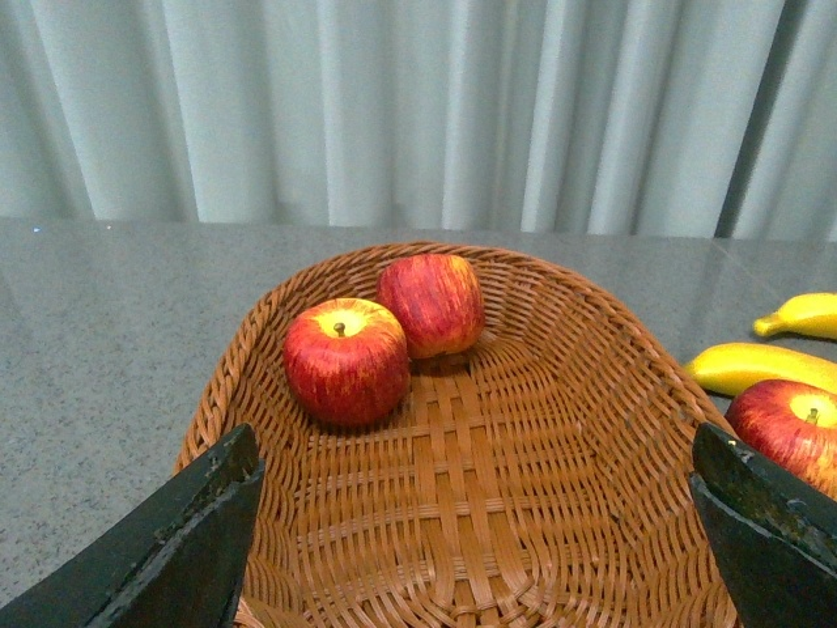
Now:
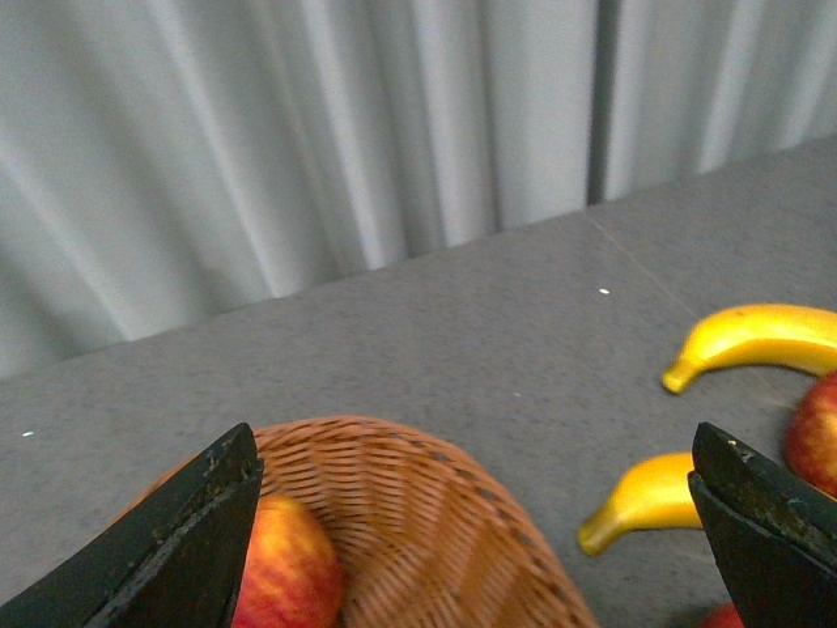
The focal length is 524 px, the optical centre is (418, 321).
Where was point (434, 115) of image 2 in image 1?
[611, 121]
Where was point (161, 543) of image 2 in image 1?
on the gripper
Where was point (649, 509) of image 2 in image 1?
[719, 368]
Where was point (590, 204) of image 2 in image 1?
[718, 237]
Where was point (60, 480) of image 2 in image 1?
[272, 276]
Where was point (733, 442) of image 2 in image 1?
on the gripper
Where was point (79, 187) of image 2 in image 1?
[351, 98]
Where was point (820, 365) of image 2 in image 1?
out of view
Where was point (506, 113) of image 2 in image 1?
[667, 138]
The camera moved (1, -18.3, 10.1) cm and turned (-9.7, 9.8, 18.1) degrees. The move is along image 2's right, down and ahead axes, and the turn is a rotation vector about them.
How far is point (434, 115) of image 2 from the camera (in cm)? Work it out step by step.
Same point in image 1: (611, 121)
Lens distortion: small
With the camera's turn undone = (611, 121) rotated by (9.7, -9.8, -18.1) degrees = (440, -18)
Disparity in y = -18 - 115 = -133 px
Pixels from centre = -18 - 321 = -339 px
Depth = (focal length * move down - pixels from centre * move ahead) / disparity = (524 * (-18.3) - (-339) * 10.1) / (-133) = (-9589.2 - (-3423.9)) / (-133) = -6165.3 / (-133) = 46.4 cm
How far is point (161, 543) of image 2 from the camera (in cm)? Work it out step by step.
Same point in image 1: it moves with the camera, so can't triangulate
Estimated depth ≈ 6.7 cm
